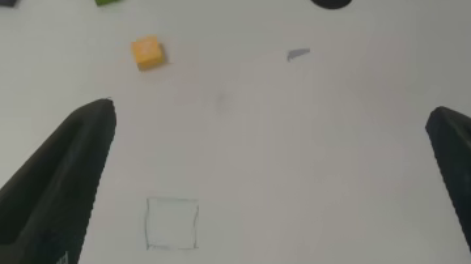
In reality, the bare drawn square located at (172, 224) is 5.0 centimeters wide.
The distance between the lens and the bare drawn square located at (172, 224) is 40.4 centimeters.
